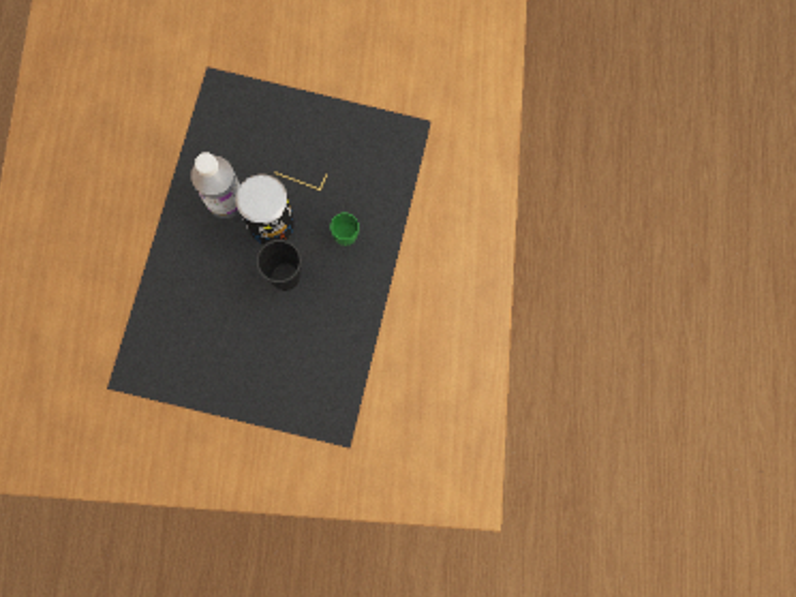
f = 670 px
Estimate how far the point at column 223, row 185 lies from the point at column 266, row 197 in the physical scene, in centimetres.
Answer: approximately 7.0 cm
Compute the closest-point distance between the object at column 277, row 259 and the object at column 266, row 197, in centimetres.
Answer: approximately 2.0 cm
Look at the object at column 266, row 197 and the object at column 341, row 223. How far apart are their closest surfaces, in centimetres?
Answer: approximately 6.1 cm
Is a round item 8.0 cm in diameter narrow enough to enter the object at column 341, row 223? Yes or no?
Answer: no
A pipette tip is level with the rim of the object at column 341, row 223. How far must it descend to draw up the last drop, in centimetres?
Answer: approximately 3.3 cm
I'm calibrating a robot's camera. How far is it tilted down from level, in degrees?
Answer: approximately 75 degrees
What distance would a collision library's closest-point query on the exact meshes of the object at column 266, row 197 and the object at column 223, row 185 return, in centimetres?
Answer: approximately 1.8 cm
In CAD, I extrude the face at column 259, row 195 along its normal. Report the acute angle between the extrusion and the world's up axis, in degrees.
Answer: approximately 0 degrees
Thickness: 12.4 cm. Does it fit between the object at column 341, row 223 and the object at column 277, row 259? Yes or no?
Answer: no
